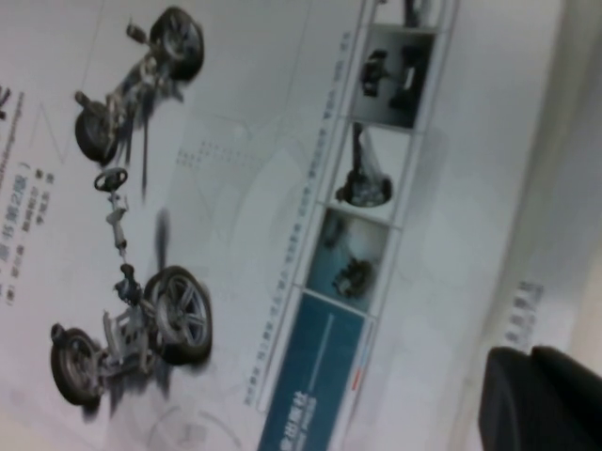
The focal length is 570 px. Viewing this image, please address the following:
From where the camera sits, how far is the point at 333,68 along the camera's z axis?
7.29 inches

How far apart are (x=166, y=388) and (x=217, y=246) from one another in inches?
2.28

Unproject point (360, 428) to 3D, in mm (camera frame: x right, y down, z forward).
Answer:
(19, 59, 177)

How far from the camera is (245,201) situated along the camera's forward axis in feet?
0.657

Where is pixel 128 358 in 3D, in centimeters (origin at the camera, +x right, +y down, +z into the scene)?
(-6.6, 4.7, 22.2)

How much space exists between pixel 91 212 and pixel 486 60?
0.526 feet

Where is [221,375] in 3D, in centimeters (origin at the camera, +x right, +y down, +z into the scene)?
(-2.8, 4.9, 20.3)

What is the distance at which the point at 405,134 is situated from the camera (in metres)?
0.172

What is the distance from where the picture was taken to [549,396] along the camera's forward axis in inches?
3.66

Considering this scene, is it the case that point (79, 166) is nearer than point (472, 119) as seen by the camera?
No

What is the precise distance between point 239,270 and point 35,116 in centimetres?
12.5

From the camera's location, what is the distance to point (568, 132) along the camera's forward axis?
150 mm

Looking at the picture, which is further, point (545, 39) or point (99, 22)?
point (99, 22)

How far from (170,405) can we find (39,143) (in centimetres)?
12.8

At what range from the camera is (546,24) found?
15.7cm

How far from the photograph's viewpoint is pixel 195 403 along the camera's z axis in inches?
8.20

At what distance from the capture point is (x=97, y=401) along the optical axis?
0.230 m

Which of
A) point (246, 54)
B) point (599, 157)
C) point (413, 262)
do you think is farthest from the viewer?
point (246, 54)

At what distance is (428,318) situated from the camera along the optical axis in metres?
0.167

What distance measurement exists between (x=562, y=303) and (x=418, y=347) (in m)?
0.041

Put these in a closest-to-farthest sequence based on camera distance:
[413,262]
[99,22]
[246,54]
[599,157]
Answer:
[599,157] → [413,262] → [246,54] → [99,22]

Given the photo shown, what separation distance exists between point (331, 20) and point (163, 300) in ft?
0.381

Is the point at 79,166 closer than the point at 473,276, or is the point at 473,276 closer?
the point at 473,276
